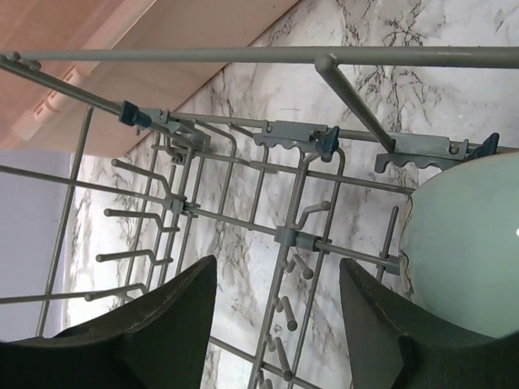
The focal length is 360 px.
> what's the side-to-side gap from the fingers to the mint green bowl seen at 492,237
6.4 cm to the right.
